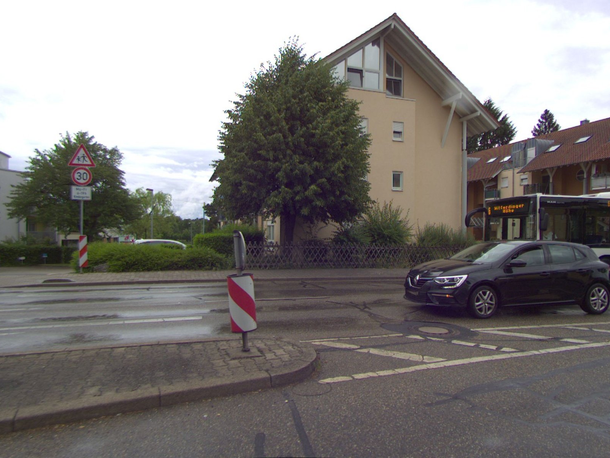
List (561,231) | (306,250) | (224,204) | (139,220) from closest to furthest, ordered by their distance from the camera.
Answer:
1. (561,231)
2. (224,204)
3. (306,250)
4. (139,220)

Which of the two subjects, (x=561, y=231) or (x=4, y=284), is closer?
(x=4, y=284)

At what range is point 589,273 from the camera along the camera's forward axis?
7.76m

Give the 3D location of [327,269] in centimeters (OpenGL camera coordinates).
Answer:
(84, -145, -1415)

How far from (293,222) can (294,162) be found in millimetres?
6514

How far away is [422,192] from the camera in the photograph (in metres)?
23.4

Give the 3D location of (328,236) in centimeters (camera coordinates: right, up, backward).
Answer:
(106, -32, -1708)

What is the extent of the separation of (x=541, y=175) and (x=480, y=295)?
4082 centimetres

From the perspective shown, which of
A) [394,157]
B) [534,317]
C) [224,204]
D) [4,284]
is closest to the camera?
[534,317]

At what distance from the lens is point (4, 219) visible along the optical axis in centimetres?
3571

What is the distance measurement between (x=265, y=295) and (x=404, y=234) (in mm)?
7795

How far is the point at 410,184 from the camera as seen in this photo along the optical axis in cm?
2228

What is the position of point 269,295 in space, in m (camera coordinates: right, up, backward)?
(-1.38, -2.51, -14.59)

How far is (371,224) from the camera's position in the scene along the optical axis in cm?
1858

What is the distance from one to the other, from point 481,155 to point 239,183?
4632cm

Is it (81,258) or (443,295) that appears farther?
(81,258)

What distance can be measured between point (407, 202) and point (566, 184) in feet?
87.1

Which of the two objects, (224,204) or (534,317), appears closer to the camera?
(534,317)

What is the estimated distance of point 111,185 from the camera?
34713mm

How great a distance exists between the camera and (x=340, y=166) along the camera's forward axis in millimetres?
13657

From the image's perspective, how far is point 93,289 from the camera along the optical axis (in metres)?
9.11

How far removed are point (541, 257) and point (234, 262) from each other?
9.91 meters

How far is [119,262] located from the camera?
502 inches
